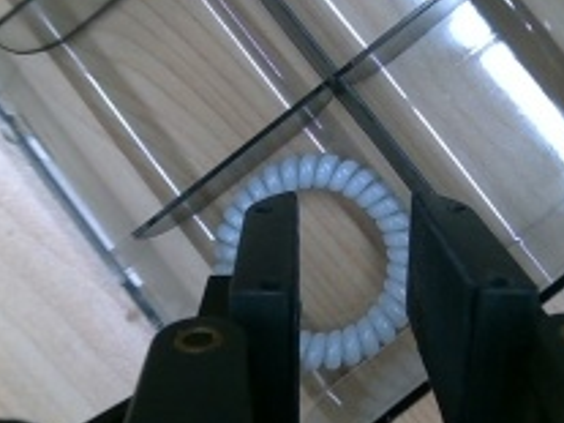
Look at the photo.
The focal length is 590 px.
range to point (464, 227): 8.6 cm
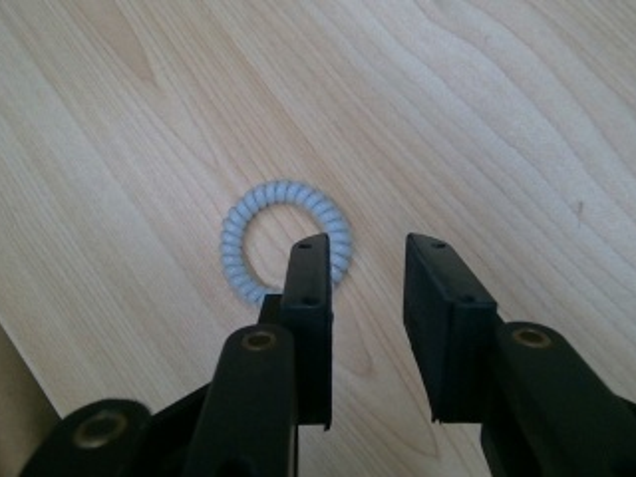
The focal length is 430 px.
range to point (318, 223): 17.6 cm
